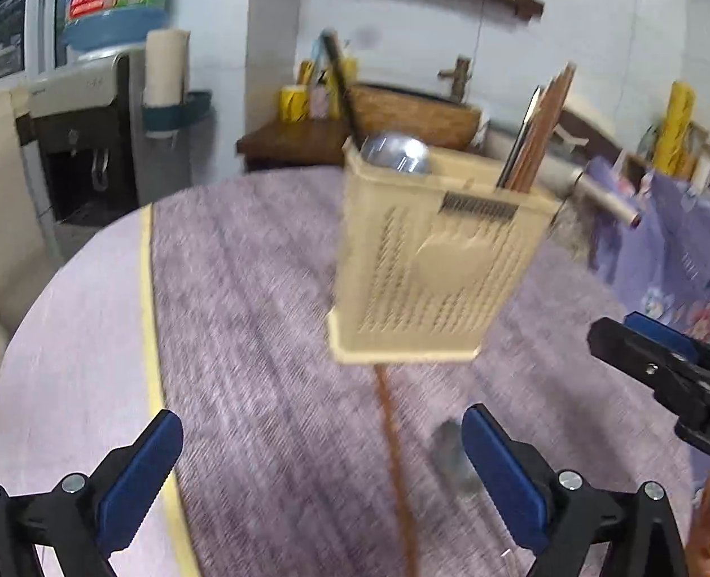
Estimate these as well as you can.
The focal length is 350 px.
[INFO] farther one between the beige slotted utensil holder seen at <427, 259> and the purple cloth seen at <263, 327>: The purple cloth.
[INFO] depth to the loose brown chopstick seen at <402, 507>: 18.5 centimeters.
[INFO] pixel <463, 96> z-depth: 94.7 centimeters.
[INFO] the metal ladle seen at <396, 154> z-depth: 18.9 centimeters.
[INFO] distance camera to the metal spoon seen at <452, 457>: 21.8 centimeters.
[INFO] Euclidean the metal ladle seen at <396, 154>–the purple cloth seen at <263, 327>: 17.9 centimeters.
